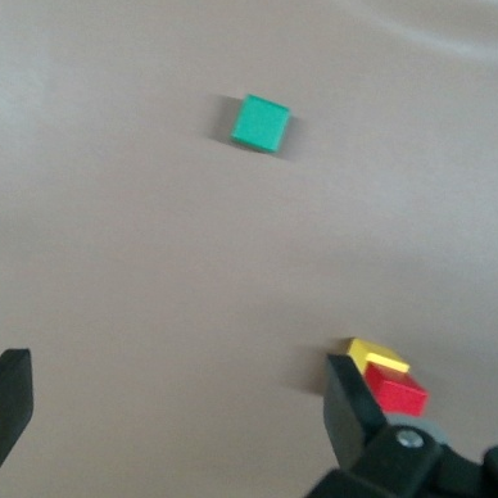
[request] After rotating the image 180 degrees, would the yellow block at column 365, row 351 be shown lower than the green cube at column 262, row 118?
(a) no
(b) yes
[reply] a
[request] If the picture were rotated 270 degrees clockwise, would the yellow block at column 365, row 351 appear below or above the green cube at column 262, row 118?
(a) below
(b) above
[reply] b
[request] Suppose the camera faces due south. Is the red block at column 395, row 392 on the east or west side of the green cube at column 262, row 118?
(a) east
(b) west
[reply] b
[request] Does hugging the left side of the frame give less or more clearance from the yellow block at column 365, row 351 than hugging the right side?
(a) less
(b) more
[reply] b
